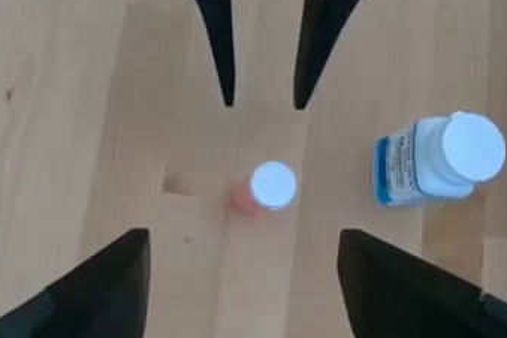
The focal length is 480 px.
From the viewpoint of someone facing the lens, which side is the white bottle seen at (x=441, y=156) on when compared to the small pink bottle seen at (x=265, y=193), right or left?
left
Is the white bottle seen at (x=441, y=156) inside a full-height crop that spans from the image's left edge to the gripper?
no
